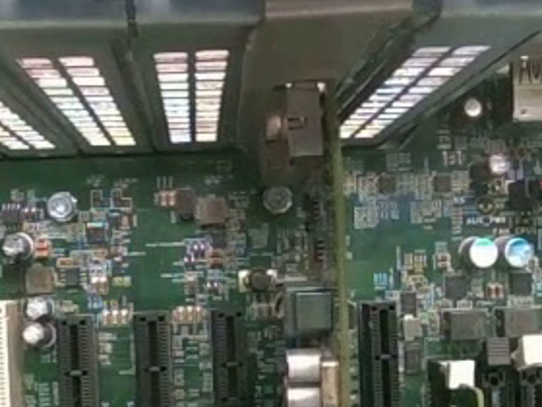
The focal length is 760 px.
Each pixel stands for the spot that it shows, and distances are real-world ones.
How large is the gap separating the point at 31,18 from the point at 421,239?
0.459 ft

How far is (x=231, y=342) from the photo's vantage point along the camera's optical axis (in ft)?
0.673

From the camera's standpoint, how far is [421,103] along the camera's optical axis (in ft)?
0.540

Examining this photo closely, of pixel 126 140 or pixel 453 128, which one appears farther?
pixel 453 128

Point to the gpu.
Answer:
[308,388]

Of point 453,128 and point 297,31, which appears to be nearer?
point 297,31

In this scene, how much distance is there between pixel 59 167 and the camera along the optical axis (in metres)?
0.210

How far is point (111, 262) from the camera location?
0.685 feet

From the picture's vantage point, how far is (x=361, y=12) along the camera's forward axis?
4.19 inches

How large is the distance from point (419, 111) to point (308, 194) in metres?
0.048

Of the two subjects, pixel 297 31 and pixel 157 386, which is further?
pixel 157 386

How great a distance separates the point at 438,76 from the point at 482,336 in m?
0.097

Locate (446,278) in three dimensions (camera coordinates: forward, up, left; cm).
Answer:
(21.6, -2.1, -5.0)

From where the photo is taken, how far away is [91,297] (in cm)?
20.7

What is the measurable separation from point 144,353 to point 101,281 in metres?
0.023

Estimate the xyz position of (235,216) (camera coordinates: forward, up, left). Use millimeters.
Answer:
(213, -4, 10)

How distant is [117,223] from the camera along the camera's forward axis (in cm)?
21.0

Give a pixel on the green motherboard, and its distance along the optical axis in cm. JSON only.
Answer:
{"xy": [144, 307], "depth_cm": 20.8}

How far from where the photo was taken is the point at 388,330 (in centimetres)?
20.9
